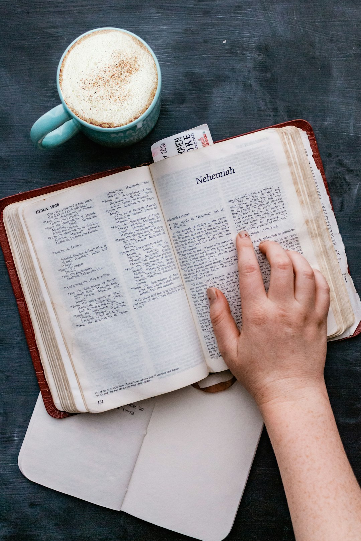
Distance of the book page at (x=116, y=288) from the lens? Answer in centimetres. 47 centimetres.
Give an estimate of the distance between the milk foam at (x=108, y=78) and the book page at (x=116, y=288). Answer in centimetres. 19 centimetres.
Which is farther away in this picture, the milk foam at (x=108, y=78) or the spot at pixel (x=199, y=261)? The spot at pixel (x=199, y=261).
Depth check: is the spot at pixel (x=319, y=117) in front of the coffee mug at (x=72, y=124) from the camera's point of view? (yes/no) No.
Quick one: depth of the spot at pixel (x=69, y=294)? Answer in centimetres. 47 centimetres.
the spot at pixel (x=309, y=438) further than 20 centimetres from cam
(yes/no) Yes.
